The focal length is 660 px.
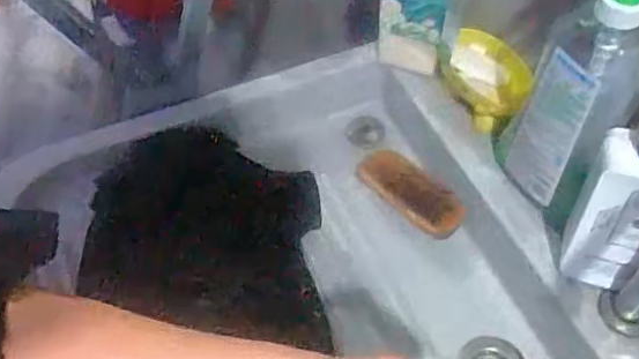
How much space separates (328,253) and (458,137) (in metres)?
0.192

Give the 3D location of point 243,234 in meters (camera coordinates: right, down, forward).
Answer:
(-0.080, 0.058, 0.705)

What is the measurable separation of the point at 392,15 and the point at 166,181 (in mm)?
307

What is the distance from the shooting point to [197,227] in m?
0.707

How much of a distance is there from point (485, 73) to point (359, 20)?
1.559 feet

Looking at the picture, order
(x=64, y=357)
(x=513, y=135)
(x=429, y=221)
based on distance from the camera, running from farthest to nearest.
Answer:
(x=429, y=221)
(x=513, y=135)
(x=64, y=357)

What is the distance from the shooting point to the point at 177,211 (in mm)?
706

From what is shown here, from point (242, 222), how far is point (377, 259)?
14.9 centimetres

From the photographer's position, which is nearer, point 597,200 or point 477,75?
point 597,200

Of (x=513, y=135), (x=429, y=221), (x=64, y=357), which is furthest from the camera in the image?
(x=429, y=221)

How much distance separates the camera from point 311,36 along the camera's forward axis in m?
1.188

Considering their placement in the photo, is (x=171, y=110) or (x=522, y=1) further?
(x=171, y=110)

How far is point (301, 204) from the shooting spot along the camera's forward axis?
69.6 cm

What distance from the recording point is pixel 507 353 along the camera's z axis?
0.648m

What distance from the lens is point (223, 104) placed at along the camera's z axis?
0.766 meters

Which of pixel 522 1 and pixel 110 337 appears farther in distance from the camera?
pixel 522 1

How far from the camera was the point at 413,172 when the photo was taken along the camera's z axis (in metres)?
0.735

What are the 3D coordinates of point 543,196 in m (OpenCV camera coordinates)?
(0.218, 0.017, 0.634)

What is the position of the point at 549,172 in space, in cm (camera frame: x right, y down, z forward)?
(21.4, -0.7, 60.5)

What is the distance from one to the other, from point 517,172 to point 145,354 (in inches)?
16.31

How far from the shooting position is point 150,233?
0.706m

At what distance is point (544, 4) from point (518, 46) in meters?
0.084

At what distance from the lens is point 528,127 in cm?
60.6
